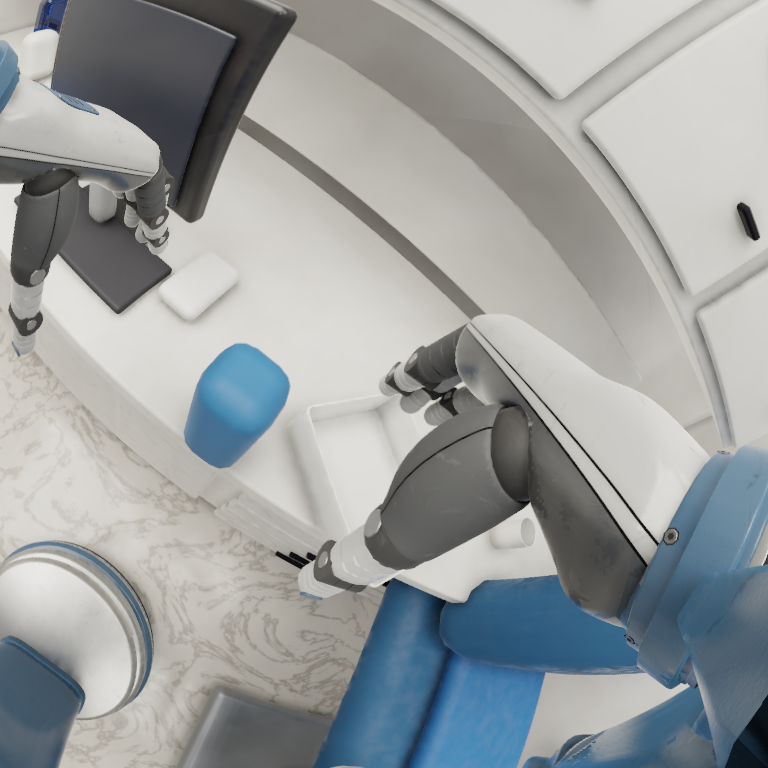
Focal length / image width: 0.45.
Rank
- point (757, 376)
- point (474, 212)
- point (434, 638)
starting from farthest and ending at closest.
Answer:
point (474, 212) → point (434, 638) → point (757, 376)

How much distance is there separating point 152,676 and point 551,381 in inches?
59.31

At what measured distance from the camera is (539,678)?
69.4 cm

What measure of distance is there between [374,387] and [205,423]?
0.417 metres

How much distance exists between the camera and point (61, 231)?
119 mm

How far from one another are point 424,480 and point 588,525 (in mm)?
55

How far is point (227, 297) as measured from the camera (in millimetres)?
576

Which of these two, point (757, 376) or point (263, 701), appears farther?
point (263, 701)

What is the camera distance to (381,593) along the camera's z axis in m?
1.079

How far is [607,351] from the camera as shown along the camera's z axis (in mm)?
935

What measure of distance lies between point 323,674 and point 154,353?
1429 millimetres

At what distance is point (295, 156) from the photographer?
103.1 centimetres

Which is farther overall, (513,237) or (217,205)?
(513,237)

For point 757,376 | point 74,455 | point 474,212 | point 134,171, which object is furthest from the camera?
point 74,455

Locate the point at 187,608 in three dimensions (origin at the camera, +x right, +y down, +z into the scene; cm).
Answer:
(-72.3, 82.6, 92.8)

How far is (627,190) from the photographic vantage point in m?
0.353

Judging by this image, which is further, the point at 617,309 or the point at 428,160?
the point at 617,309

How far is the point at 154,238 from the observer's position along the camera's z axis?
0.809 feet

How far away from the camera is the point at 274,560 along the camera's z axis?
1219mm

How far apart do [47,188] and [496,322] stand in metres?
0.243

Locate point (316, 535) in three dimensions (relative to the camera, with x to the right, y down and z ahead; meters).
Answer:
(-0.113, 0.253, 0.528)

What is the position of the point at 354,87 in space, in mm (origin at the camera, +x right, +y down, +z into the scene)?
(-75, -757, 644)

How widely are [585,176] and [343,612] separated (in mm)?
1729
